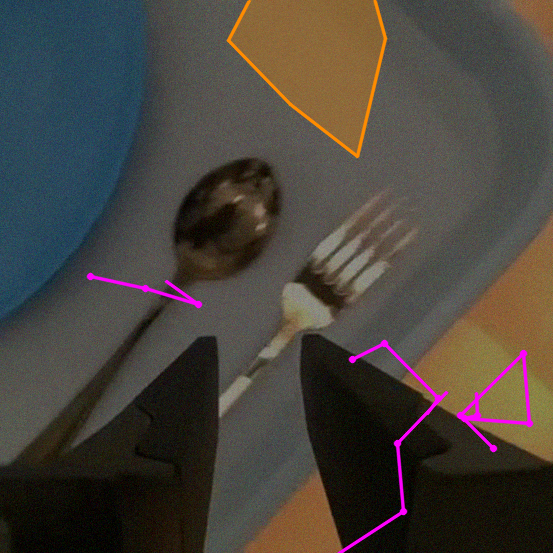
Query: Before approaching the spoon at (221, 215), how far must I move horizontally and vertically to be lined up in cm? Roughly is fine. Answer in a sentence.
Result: Move the gripper 1 centimeter to the left and 1 centimeter up.
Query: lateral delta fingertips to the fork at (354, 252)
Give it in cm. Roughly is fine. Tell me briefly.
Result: Probably 5 centimeters to the right.
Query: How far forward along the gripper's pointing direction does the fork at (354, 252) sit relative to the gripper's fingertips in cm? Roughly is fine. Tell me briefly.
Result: Looks like 11 centimeters.
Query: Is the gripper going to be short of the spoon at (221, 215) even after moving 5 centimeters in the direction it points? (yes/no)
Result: yes
